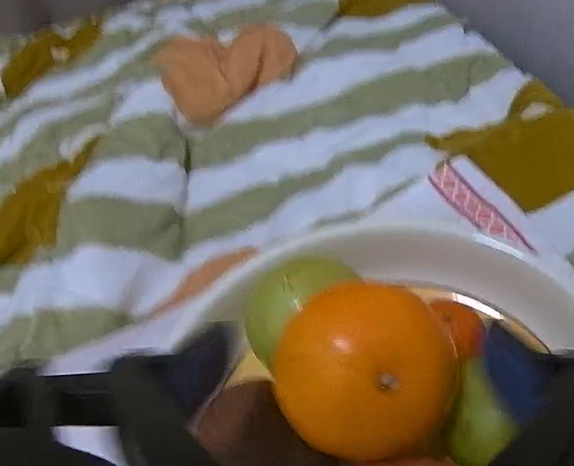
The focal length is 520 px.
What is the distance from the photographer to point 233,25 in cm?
88.6

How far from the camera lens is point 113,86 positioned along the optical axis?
78.9 centimetres

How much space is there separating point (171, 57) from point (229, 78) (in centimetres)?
9.8

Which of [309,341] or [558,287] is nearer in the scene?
[309,341]

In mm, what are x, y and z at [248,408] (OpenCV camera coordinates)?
(-15, 64, 184)

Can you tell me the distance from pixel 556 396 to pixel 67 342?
0.45 m

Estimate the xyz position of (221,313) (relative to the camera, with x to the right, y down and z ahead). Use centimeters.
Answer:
(-2.9, 3.5, 23.0)

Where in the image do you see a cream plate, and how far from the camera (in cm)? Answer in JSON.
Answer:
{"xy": [423, 245], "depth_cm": 24.3}

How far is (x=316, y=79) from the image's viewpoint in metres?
0.73

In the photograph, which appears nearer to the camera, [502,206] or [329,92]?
[502,206]

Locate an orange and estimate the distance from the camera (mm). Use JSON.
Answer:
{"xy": [364, 368], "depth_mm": 137}

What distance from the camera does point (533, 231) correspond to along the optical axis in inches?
10.47

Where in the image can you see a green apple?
[290, 290]

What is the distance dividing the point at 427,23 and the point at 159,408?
81.7 centimetres

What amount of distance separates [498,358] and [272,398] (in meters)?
0.09

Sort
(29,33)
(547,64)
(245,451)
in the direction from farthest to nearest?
(29,33)
(547,64)
(245,451)

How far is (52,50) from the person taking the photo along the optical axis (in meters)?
0.94

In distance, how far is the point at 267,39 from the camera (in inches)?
30.27

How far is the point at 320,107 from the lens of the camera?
689 mm

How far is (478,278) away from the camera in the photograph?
0.23 meters
